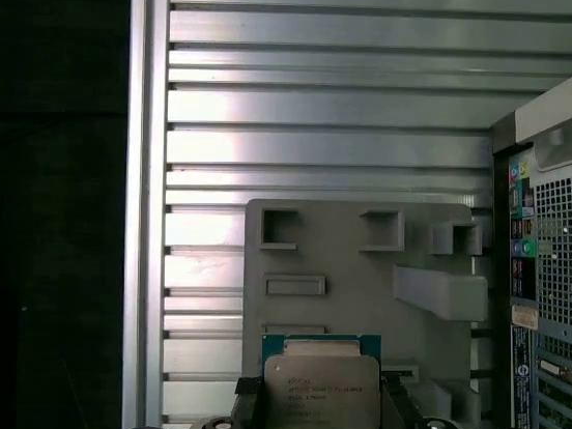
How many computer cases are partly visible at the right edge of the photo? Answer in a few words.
Just one
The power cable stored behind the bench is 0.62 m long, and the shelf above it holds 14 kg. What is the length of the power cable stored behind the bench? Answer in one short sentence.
The power cable is 0.62 m long.
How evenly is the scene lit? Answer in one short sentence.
The lighting is uneven, with bright glare on the metal surface and a very dark area on the left.
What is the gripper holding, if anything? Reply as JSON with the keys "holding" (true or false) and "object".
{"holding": true, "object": "cpu"}
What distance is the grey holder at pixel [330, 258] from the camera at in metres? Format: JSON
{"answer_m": 0.389}
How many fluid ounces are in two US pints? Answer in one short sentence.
There are 32 US fluid ounces in two US pints.
